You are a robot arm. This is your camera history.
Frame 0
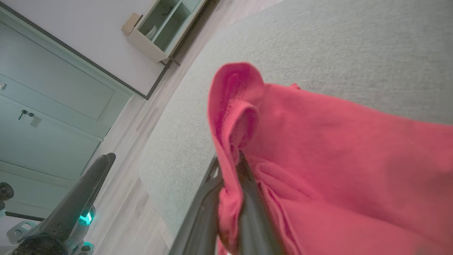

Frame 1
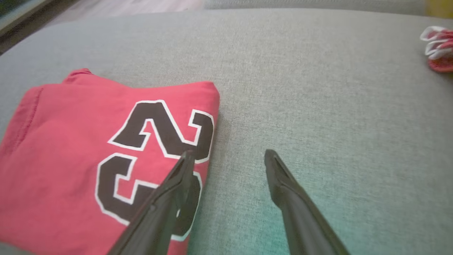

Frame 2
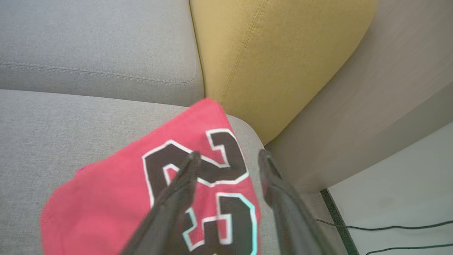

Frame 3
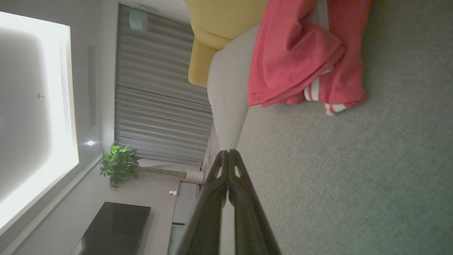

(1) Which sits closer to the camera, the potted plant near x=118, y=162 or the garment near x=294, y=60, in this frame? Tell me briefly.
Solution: Going with the garment.
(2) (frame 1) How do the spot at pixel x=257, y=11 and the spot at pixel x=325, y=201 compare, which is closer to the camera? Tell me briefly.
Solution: It's the spot at pixel x=325, y=201.
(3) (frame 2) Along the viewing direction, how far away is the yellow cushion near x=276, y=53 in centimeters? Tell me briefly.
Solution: The depth is 37.3 cm.
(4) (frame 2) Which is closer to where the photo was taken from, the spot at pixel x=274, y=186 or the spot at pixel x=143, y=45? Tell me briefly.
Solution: The spot at pixel x=274, y=186 is in front.
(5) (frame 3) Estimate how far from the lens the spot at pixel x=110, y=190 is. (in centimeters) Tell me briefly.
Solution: Close to 309.0 cm.
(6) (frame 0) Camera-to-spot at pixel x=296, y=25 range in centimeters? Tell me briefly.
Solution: I'd say 25.9 cm.
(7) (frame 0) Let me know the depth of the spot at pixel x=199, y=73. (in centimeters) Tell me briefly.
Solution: Looks like 46.7 cm.
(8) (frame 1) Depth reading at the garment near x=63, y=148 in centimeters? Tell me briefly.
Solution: It's roughly 13.9 cm from the lens.
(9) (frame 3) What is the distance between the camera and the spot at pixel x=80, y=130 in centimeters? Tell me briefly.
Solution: Estimated at 314.8 cm.
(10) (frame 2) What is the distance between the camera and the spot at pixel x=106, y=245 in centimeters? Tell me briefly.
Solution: That's 12.8 cm.
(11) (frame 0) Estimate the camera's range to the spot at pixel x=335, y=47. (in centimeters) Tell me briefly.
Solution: Roughly 18.7 cm.
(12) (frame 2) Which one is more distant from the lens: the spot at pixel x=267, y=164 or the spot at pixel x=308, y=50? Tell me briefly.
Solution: The spot at pixel x=308, y=50, I'd say.
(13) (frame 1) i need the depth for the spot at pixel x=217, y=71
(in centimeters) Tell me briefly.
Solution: 19.6 cm or so.
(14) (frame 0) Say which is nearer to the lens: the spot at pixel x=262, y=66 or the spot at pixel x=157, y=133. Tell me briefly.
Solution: The spot at pixel x=262, y=66 is closer to the camera.
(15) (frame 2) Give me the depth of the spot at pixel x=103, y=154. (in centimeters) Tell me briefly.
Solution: I'd estimate 23.4 cm.
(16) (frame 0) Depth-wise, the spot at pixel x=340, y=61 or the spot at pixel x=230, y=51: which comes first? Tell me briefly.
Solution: The spot at pixel x=340, y=61 sits closer.
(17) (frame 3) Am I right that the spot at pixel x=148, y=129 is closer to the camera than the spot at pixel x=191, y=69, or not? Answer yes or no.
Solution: No.
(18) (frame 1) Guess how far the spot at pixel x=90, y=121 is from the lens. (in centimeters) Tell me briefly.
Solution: The camera is 14.8 cm from the spot at pixel x=90, y=121.
